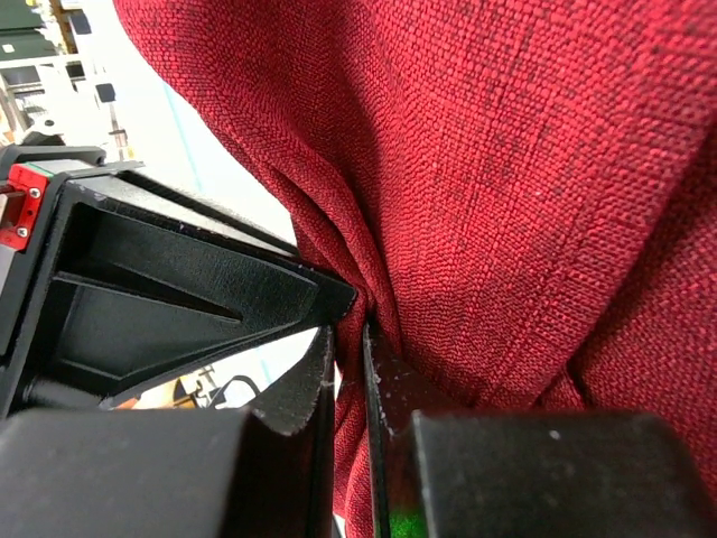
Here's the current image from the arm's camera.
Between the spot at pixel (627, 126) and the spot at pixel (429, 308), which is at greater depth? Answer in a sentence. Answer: Of the spot at pixel (627, 126) and the spot at pixel (429, 308), the one sitting further away is the spot at pixel (429, 308).
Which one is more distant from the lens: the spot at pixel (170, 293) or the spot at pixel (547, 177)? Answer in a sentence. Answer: From the camera's viewpoint, the farther of the spot at pixel (170, 293) and the spot at pixel (547, 177) is the spot at pixel (170, 293).
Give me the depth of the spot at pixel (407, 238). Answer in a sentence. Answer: The camera sees the spot at pixel (407, 238) at a depth of 113 mm.
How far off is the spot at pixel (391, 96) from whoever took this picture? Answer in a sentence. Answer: The distance from the camera to the spot at pixel (391, 96) is 99 mm.
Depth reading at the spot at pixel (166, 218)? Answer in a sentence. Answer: Seen from the camera, the spot at pixel (166, 218) lies at a depth of 112 mm.
